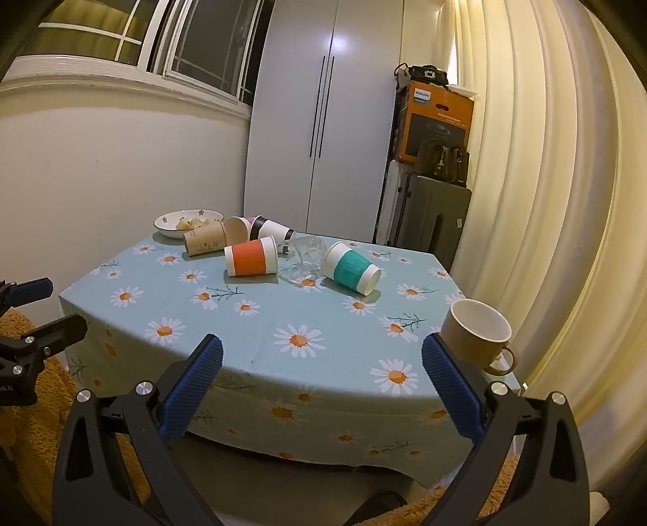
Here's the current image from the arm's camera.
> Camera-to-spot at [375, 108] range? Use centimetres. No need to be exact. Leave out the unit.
142
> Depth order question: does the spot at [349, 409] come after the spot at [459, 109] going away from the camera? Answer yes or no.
no
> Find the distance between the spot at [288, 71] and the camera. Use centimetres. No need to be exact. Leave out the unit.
135
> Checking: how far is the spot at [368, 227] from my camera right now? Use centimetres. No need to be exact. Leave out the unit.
179
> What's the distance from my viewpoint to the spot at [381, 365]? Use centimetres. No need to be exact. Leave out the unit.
29
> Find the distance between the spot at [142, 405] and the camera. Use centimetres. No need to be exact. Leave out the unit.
5
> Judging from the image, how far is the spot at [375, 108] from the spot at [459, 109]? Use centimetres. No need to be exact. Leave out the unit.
59
